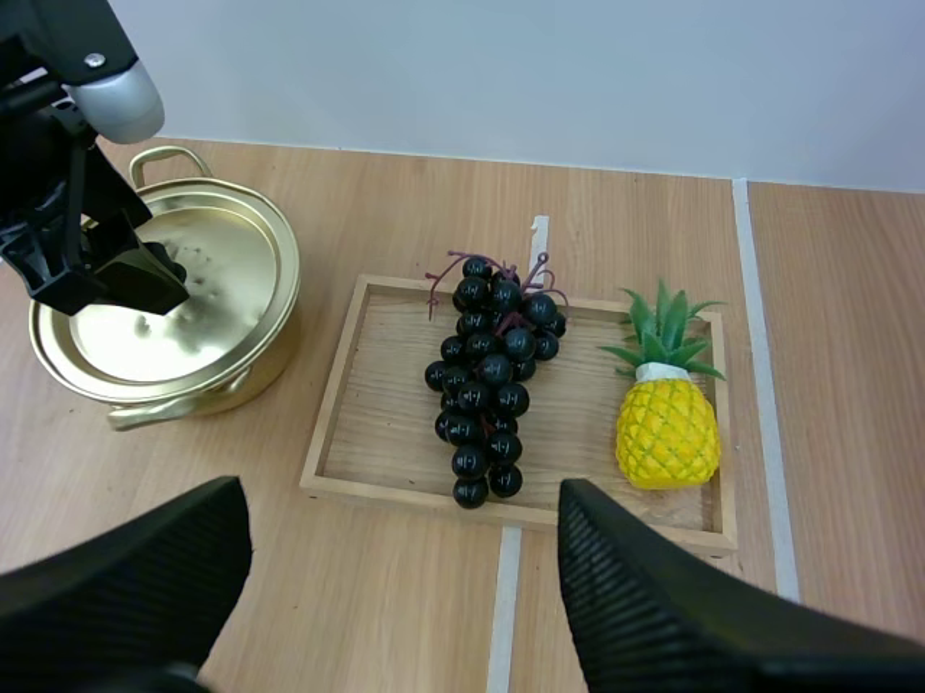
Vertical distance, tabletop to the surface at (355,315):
24mm.
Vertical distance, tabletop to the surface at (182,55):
87mm.
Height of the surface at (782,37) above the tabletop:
127mm.
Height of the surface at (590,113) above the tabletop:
56mm.
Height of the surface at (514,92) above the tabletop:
71mm.
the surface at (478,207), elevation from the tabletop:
0mm.
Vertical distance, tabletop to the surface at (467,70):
88mm.
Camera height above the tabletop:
362mm.
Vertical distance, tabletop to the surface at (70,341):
68mm.
